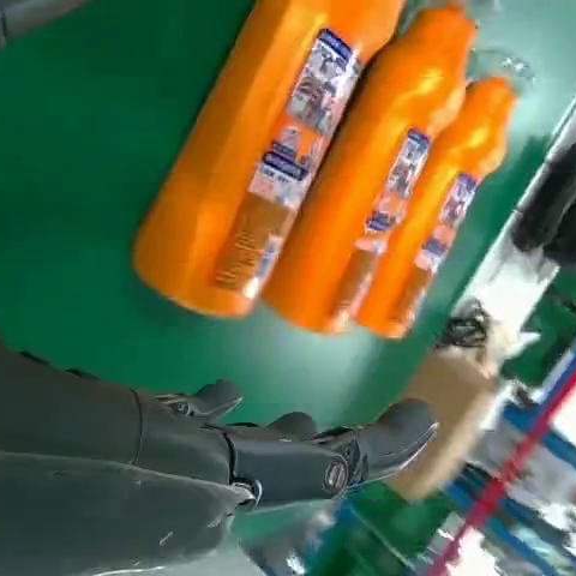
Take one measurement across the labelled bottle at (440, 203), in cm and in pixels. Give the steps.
Real size ≈ 28.5 cm
Endpoints: (370, 330), (518, 62)
Size in the image = √((518 - 370)² + (330 - 62)²) = 306 px
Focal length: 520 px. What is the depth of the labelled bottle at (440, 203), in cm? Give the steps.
Depth = focal length × real size / size in the image = 520 × 28.5 / 306 = 48.4 cm
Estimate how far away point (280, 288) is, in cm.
41.4
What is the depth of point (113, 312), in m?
0.354
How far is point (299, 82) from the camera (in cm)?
28.4
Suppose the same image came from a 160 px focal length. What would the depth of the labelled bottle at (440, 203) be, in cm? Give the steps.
Depth = focal length × real size / size in the image = 160 × 28.5 / 306 = 14.9 cm
